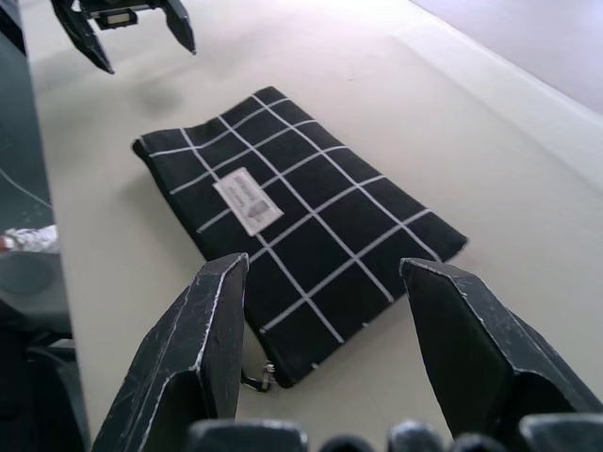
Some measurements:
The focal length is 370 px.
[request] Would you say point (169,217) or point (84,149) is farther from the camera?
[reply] point (84,149)
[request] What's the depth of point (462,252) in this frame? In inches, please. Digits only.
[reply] 8.8
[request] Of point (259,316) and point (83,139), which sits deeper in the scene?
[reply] point (83,139)
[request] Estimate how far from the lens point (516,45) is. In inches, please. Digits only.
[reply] 13.2
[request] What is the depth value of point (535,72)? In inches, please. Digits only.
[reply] 12.3
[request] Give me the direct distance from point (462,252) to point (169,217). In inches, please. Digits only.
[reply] 7.8
